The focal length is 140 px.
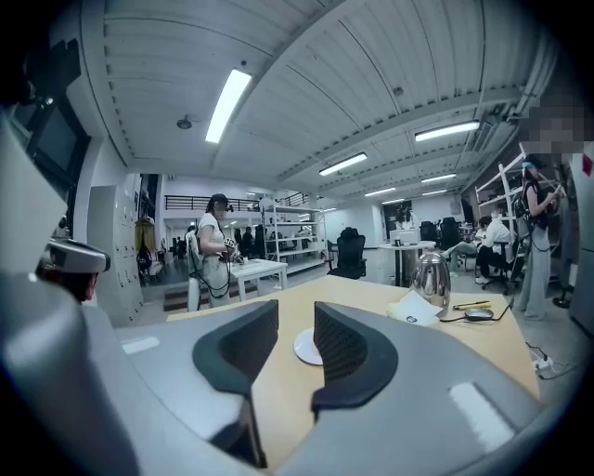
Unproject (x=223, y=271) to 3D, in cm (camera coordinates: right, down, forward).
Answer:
(-69.9, 35.2, 122.5)

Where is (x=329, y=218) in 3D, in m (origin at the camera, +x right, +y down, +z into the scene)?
(1.387, -0.687, 5.935)

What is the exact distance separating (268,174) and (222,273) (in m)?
3.269

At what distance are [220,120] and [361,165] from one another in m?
3.582

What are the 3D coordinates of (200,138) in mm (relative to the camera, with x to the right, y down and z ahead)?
(-1672, -1674, 1862)

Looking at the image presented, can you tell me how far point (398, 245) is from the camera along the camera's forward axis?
1.949 metres

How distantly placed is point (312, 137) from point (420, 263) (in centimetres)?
273.7

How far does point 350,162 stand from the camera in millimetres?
2636

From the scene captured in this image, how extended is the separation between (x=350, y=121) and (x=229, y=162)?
2.621 meters

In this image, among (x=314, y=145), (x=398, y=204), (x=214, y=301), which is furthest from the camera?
(x=398, y=204)

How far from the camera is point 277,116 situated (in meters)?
1.758

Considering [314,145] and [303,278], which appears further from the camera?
[303,278]

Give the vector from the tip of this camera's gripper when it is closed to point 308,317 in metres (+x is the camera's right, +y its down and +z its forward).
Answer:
(0.052, 0.259, 0.379)

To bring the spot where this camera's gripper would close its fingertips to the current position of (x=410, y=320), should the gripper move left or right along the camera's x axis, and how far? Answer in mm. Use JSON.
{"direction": "right", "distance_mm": 280}

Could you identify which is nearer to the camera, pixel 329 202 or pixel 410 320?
pixel 410 320

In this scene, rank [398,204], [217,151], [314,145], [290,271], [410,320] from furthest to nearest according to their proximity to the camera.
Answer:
[398,204] → [290,271] → [314,145] → [217,151] → [410,320]

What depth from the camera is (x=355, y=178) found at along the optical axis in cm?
403.2

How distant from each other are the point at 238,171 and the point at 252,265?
9.109 feet

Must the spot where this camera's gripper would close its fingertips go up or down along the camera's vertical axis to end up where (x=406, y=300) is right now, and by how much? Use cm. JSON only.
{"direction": "down", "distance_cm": 14.0}

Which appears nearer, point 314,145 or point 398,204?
point 314,145

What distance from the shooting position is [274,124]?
1.910 metres

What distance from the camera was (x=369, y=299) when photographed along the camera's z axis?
21.55 inches

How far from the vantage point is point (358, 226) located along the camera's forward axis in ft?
16.817

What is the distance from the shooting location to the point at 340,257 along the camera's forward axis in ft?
7.858

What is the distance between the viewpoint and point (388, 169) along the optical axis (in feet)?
11.108

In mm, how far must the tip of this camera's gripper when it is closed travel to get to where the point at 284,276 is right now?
1489

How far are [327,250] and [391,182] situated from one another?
354.2 cm
